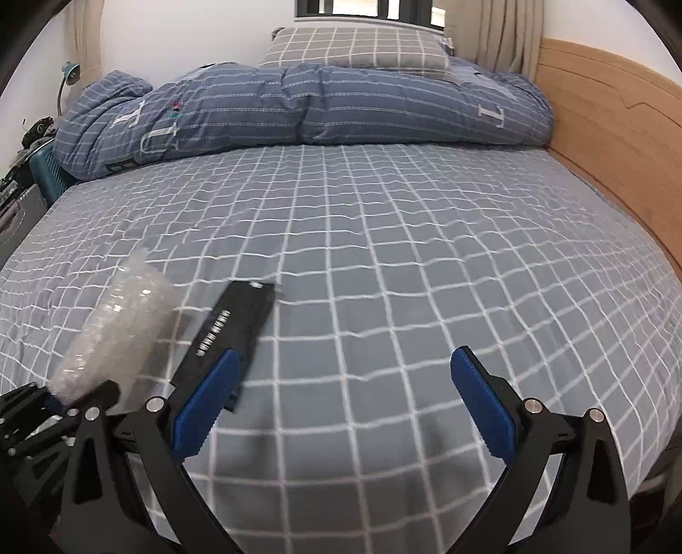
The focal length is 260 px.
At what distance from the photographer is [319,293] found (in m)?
0.242

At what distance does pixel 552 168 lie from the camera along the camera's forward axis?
0.660 meters

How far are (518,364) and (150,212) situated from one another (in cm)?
58.3

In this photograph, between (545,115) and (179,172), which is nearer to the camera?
(179,172)

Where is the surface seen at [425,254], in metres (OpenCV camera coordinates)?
(0.089, -0.027, 0.290)

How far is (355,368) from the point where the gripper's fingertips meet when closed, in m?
0.068

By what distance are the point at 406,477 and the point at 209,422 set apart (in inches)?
5.08

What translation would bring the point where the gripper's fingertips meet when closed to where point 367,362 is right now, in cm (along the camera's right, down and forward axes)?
(1.4, 2.8, 6.4)

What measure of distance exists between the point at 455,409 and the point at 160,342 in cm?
25.6

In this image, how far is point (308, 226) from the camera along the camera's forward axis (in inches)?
12.91

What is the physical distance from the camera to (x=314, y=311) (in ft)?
0.742

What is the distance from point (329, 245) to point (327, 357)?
0.462 ft

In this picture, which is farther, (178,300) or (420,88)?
(420,88)

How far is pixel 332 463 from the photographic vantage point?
0.445ft

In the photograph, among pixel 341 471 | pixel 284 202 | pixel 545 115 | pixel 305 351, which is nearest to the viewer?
pixel 341 471

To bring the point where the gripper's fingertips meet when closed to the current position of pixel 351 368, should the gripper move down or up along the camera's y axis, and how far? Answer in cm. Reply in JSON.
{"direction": "down", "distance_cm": 3.2}

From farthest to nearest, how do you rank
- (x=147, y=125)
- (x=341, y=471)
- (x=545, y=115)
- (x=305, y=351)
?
1. (x=545, y=115)
2. (x=147, y=125)
3. (x=305, y=351)
4. (x=341, y=471)

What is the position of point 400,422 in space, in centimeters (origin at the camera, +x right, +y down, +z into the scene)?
(3.6, 10.0, 15.9)

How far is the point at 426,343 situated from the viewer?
20.9 centimetres

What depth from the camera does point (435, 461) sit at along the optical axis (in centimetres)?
13.8

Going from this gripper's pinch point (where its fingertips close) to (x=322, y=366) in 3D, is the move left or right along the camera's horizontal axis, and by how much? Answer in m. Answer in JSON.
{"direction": "left", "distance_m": 0.020}

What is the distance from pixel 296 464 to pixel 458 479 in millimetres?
109

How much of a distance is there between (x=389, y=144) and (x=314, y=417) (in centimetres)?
67.0

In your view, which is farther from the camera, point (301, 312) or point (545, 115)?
point (545, 115)

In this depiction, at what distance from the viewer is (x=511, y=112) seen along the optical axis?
0.619 meters

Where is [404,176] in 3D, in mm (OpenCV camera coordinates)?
(110, -197, 476)

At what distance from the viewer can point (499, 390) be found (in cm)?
7.5
